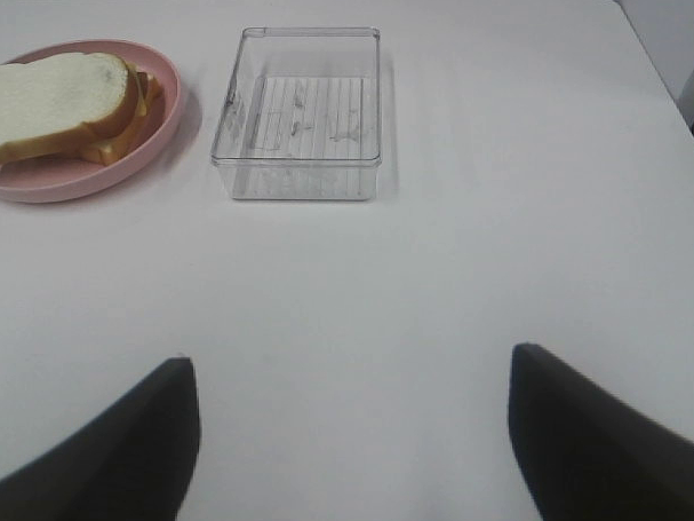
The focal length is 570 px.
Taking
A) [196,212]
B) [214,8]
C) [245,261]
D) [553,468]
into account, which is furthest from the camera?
[214,8]

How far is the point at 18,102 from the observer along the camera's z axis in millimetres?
474

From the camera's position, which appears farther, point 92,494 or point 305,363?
point 305,363

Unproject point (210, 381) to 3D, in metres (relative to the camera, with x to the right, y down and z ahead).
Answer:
(-0.089, 0.079, 0.377)

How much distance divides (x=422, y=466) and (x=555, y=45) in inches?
18.40

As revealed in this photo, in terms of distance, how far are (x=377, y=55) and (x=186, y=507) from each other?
1.333 ft

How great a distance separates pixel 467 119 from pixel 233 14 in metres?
0.306

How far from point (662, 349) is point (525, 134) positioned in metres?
0.223

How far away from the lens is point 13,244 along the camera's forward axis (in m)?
0.450

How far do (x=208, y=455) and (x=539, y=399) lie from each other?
0.286 meters

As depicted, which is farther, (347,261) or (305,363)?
(347,261)

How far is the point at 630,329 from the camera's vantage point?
0.396m

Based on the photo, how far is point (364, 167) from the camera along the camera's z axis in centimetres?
44.1

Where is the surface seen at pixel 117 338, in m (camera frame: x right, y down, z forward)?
(-0.158, 0.053, 0.398)

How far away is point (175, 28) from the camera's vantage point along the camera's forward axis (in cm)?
63.0

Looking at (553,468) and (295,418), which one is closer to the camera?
(553,468)

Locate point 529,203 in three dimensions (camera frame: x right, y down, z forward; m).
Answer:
(0.149, -0.047, 0.468)

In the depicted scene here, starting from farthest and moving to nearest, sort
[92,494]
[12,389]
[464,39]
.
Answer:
[464,39] → [12,389] → [92,494]

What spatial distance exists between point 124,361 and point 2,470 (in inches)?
3.51

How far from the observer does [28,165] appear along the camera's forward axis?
1.620 ft

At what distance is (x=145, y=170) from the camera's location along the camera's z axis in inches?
19.61

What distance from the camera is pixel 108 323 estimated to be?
405 mm

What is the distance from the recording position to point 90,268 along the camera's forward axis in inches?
17.13
